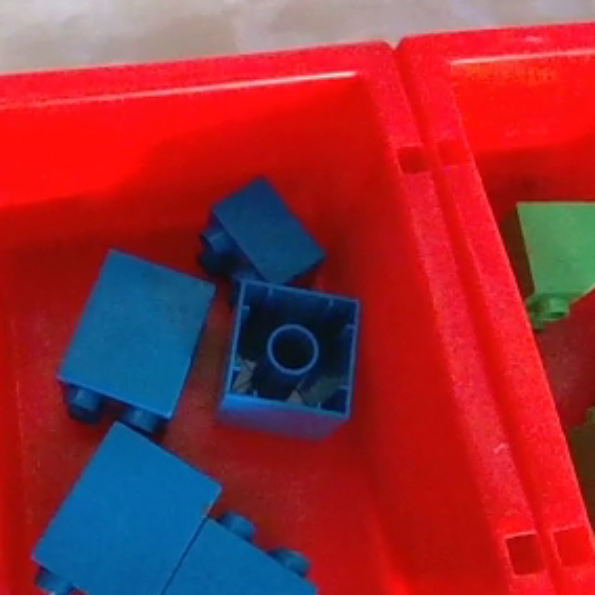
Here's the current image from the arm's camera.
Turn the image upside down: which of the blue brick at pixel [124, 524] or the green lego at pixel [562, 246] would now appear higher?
the blue brick
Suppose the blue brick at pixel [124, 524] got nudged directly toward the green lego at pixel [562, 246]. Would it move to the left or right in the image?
right
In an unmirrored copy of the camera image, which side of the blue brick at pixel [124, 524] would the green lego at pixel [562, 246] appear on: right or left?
right
